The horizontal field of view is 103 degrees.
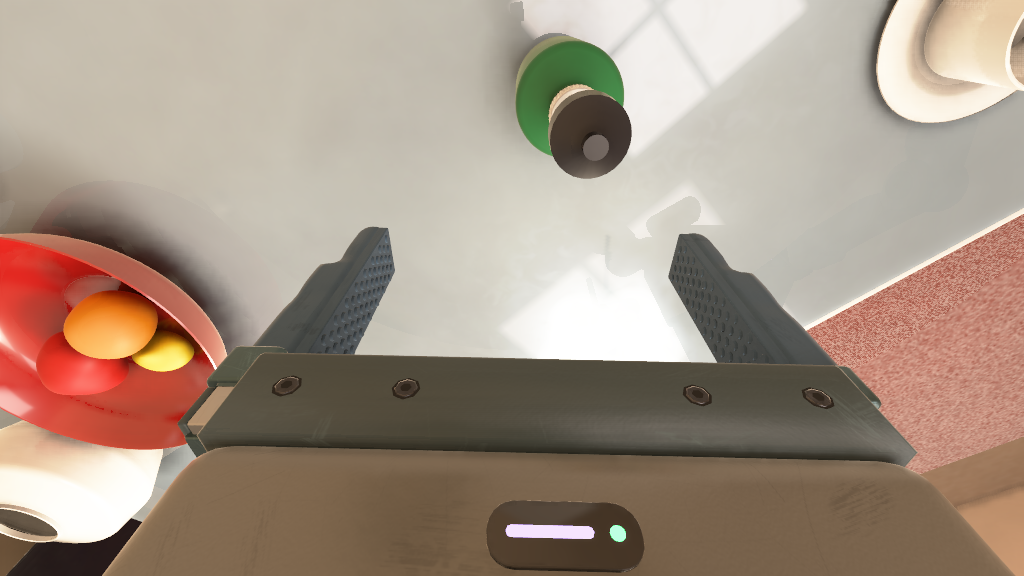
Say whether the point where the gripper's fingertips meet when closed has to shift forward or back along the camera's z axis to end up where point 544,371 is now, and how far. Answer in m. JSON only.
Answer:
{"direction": "back", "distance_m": 0.088}

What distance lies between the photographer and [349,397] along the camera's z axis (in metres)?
0.07

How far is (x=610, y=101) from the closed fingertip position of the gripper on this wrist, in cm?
12.2

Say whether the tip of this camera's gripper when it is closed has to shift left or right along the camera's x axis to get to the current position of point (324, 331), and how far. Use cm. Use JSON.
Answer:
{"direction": "left", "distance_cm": 5.7}

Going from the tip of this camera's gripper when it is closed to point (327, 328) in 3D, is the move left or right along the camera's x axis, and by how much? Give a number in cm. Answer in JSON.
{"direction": "left", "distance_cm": 5.7}

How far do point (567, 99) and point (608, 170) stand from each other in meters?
0.05

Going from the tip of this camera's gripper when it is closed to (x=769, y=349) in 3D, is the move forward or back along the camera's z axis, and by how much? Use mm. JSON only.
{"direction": "back", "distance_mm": 62}

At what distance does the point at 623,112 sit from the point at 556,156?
0.145 ft

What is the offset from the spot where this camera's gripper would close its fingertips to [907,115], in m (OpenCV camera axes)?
(0.403, -0.165, 0.264)

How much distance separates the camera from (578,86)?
0.28 metres

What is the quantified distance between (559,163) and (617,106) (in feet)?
0.15

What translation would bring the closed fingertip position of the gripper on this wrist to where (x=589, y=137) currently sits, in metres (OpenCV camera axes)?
(0.034, -0.068, 0.060)

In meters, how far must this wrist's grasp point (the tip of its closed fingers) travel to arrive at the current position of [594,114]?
0.11

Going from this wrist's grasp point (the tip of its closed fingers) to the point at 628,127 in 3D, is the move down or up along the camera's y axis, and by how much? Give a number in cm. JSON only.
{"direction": "up", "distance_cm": 7.9}

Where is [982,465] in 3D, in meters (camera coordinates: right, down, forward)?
(2.401, 0.906, 2.098)

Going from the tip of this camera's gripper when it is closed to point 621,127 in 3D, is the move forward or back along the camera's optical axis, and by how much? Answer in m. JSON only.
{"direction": "forward", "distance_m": 0.073}

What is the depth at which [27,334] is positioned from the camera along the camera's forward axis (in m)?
0.58

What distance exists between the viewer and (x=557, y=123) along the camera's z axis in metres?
0.24

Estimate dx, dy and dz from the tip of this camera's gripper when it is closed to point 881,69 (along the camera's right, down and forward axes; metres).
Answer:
(0.355, -0.201, 0.241)

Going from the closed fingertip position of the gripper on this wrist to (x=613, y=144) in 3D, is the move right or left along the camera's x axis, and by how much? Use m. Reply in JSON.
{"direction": "right", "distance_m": 0.051}
